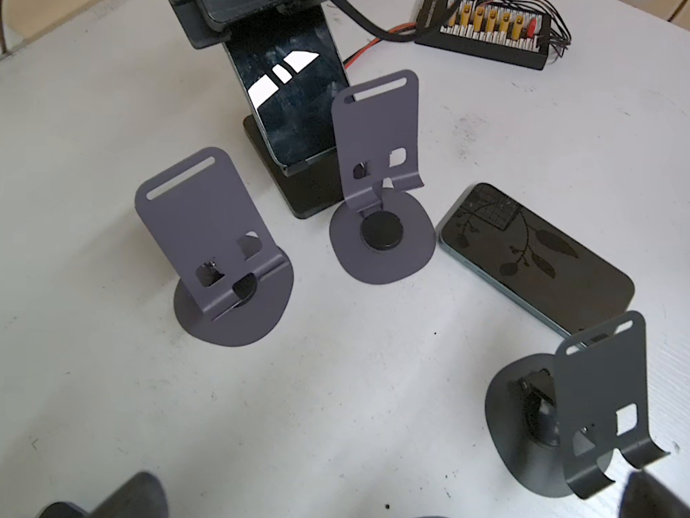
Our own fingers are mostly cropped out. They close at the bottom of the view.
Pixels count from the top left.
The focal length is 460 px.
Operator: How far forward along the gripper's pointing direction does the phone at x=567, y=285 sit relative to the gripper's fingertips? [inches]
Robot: 9.2 in
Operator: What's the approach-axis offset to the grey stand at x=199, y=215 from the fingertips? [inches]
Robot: 7.0 in
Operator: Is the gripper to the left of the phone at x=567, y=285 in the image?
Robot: yep
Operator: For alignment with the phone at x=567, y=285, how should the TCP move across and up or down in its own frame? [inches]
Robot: right: 5.2 in, down: 4.0 in
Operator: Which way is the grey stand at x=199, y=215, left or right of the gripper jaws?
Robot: left
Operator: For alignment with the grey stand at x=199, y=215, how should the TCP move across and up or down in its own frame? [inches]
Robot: left: 4.4 in, down: 0.8 in
